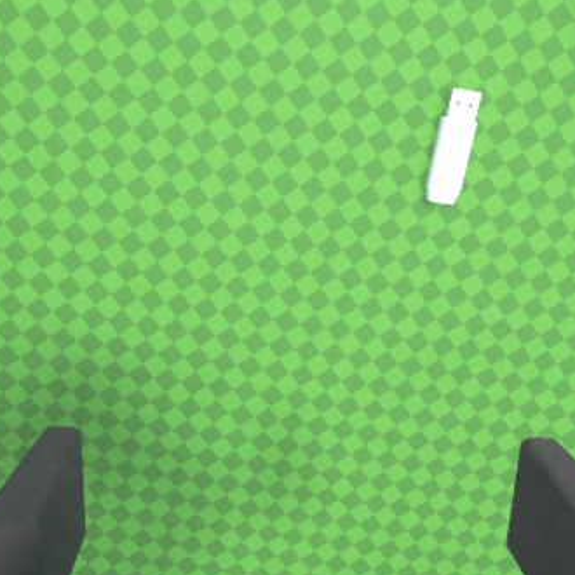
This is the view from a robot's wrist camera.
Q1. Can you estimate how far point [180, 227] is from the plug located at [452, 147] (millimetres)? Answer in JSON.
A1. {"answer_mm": 121}

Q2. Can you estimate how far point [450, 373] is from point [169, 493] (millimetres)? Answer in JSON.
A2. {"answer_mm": 148}

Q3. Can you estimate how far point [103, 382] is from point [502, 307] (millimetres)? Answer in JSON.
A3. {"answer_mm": 189}

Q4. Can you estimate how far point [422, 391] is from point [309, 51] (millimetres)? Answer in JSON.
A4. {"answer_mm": 165}

